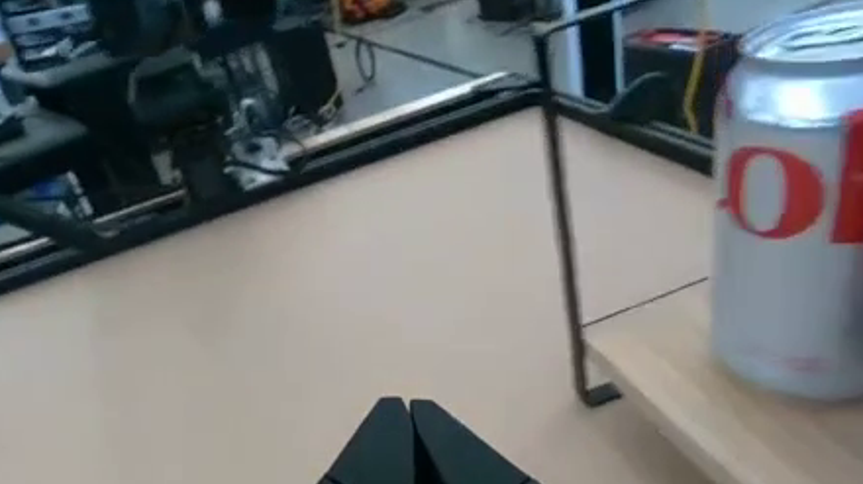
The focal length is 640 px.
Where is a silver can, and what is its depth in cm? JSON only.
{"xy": [838, 122], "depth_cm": 17.5}
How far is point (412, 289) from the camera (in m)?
0.47
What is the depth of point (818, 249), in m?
0.20
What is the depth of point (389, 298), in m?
0.47
